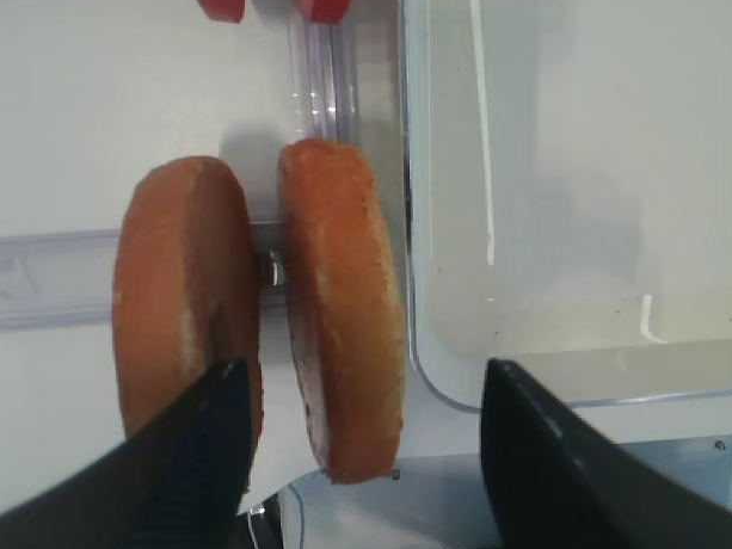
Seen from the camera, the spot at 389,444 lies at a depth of 13.9 cm.
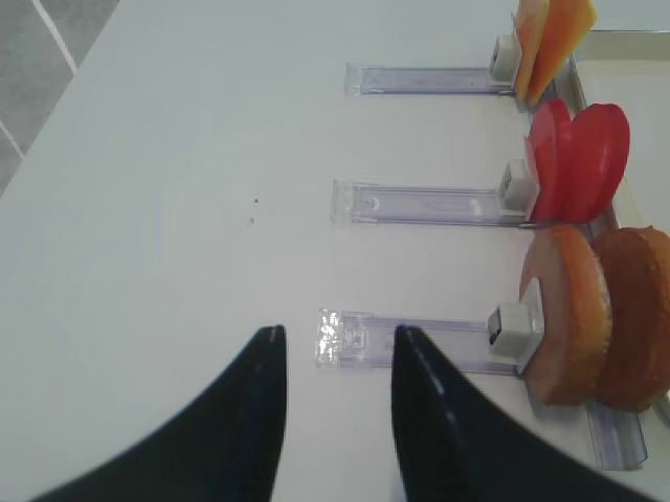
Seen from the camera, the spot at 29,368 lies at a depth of 33.6 cm.
